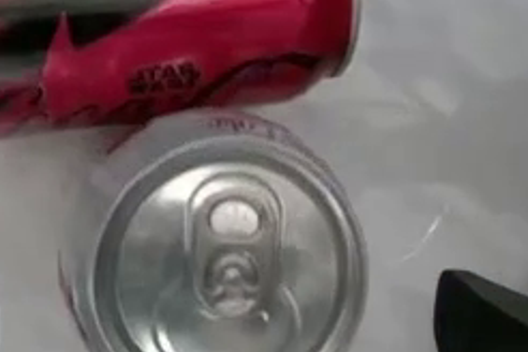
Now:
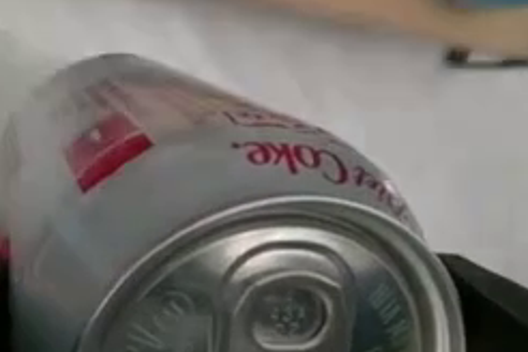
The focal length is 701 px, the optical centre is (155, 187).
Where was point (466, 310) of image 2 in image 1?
on the gripper
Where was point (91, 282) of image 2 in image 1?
moved
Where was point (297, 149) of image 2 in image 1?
moved
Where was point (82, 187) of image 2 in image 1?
moved
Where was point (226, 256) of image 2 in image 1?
moved
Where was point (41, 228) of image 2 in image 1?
moved
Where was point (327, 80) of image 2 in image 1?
out of view
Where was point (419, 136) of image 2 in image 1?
out of view
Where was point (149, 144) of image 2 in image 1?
moved
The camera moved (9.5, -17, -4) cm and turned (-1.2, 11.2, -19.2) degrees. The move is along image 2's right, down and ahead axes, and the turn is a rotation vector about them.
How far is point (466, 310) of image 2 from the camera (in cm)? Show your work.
Same point in image 1: it moves with the camera, so can't triangulate
Depth by eye ≈ 9.2 cm
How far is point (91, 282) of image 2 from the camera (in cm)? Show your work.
Same point in image 1: it moved, so can't triangulate
Depth by eye ≈ 8.2 cm
